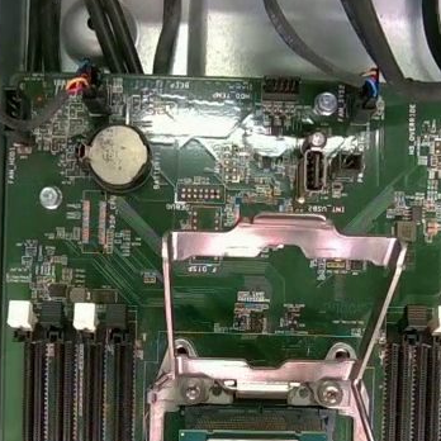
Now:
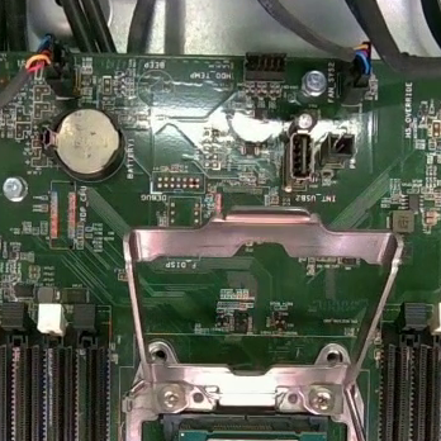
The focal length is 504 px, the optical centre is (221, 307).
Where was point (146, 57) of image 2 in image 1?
[172, 78]
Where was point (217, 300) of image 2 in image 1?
[235, 302]
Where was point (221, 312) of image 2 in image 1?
[238, 312]
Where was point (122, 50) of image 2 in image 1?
[148, 70]
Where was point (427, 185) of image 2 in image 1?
[429, 198]
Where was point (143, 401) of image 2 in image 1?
[167, 393]
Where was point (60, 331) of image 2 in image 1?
[93, 328]
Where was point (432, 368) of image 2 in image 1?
[432, 366]
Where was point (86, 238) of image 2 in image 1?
[115, 244]
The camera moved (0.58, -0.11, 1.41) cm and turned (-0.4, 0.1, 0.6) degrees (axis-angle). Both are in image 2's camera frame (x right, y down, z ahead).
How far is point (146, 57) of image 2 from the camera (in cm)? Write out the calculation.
Match in image 1: (172, 78)
Lens distortion: small
Without the rotation = (172, 78) rotated by (0.4, -0.1, -0.6) degrees = (169, 74)
Parallax in x = 169 - 146 = 23 px
Pixels from centre = 169 - 221 = -52 px
Depth = (focal length × move right - pixels from centre × move ahead) / parallax = (504 × 0.58 - (-52) × 1.41) / 23 = (292.32 - (-73.32)) / 23 = 365.64 / 23 = 15.9 cm
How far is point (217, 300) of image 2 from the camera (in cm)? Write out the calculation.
Match in image 1: (235, 302)
Lens distortion: small
Without the rotation = (235, 302) rotated by (0.4, -0.1, -0.6) degrees = (234, 298)
Parallax in x = 234 - 217 = 17 px
Pixels from centre = 234 - 221 = 13 px
Depth = (focal length × move right - pixels from centre × move ahead) / parallax = (504 × 0.58 - 13 × 1.41) / 17 = (292.32 - 18.33) / 17 = 273.99 / 17 = 16.1 cm
